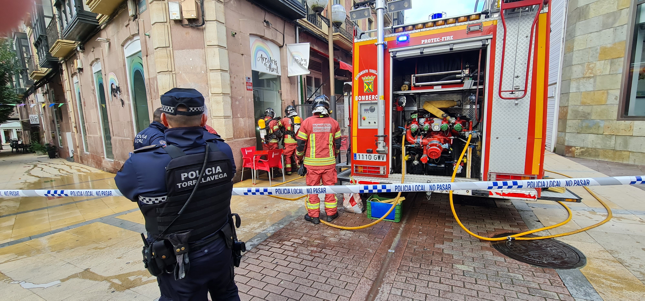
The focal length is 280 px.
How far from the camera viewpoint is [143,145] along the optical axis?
3346 millimetres

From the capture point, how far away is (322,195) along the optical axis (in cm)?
572

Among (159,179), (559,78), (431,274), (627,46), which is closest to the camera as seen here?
(159,179)

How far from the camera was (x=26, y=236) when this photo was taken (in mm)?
4371

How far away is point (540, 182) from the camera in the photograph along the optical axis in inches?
126

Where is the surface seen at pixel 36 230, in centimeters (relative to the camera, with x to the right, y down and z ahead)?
(-471, 133, 458)

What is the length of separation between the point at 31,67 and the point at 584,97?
2728 cm

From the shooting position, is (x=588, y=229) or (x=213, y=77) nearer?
(x=588, y=229)

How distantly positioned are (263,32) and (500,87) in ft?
21.9

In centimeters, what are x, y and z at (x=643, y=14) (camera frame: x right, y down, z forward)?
(869, -370, 752)

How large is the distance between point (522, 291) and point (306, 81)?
9909 millimetres

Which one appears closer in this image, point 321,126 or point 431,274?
point 431,274

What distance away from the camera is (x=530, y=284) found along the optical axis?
2711mm

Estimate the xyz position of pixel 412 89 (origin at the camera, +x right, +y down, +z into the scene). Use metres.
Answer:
(1.50, -1.01, 4.60)

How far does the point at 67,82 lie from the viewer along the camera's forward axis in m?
13.1

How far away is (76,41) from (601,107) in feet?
60.3

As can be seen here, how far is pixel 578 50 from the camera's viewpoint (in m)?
8.93

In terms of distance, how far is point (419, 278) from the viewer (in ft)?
9.44

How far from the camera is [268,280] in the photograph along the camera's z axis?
2.91 metres

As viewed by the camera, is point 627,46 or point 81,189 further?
point 627,46

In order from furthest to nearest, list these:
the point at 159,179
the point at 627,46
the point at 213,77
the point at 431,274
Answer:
the point at 627,46, the point at 213,77, the point at 431,274, the point at 159,179

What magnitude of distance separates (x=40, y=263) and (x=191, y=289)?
10.7 ft

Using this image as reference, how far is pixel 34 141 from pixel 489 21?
107 ft
